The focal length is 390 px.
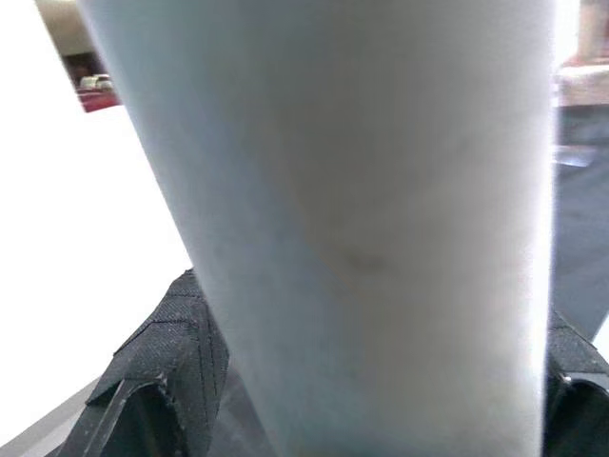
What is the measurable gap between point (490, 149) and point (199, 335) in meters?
0.055

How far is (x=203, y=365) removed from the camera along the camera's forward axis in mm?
69

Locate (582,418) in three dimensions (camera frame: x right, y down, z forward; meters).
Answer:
(0.043, 0.030, 0.060)

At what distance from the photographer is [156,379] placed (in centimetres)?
5.9

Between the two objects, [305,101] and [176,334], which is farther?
[176,334]

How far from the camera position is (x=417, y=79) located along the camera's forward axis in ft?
0.143

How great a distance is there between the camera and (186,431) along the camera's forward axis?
0.215ft

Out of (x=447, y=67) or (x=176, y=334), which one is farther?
(x=176, y=334)

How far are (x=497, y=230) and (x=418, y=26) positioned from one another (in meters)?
0.027

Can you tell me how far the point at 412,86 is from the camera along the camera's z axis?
44 mm

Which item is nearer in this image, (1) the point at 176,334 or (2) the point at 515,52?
(2) the point at 515,52

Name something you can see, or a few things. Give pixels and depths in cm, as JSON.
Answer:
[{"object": "leg", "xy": [352, 228], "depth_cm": 5.0}]

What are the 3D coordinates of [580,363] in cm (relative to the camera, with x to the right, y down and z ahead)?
(4.5, 2.3, 6.2)

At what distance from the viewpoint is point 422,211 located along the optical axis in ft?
0.158

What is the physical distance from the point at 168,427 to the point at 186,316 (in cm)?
1.8

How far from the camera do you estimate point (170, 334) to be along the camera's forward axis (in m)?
0.067

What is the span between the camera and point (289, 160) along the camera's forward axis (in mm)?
49

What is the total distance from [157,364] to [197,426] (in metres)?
0.016
